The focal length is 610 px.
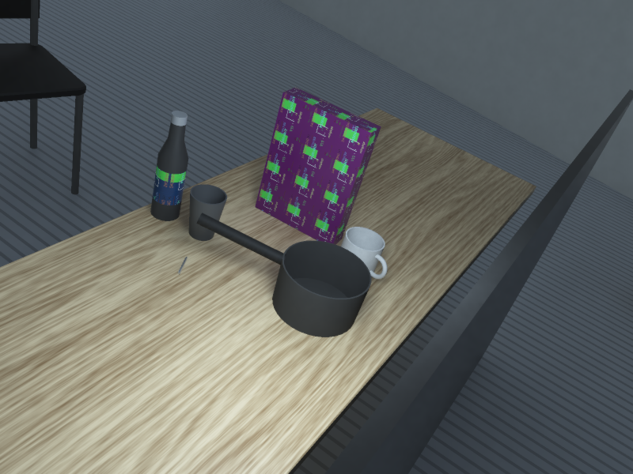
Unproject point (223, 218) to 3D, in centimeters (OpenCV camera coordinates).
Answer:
(-20.3, -4.1, 133.6)

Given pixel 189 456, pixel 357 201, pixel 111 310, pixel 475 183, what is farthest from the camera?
pixel 475 183

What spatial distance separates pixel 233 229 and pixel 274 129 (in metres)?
0.290

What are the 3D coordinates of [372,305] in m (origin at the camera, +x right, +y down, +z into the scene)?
(0.112, 0.137, 1.224)

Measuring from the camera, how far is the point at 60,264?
1.086 meters

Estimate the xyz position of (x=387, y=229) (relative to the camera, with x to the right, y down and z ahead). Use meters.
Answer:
(0.172, -0.018, 1.480)

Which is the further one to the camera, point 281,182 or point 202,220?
point 281,182

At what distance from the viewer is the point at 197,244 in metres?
1.236

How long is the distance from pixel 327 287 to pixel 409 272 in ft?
0.746

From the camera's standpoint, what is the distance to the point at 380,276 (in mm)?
1256

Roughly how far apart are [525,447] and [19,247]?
1825 mm

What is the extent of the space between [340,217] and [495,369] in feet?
4.053

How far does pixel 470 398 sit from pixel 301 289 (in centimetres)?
125.2

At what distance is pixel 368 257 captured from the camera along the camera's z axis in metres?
1.252

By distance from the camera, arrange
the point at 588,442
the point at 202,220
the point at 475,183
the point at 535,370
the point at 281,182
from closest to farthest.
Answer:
1. the point at 202,220
2. the point at 281,182
3. the point at 475,183
4. the point at 588,442
5. the point at 535,370

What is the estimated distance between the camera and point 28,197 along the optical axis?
7.714 ft

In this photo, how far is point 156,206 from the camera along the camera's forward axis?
1258 mm

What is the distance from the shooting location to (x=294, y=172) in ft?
4.318

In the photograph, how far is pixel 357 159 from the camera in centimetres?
123.3

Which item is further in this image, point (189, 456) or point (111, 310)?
point (111, 310)

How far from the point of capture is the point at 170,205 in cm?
125.4

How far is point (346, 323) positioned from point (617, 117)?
0.853m
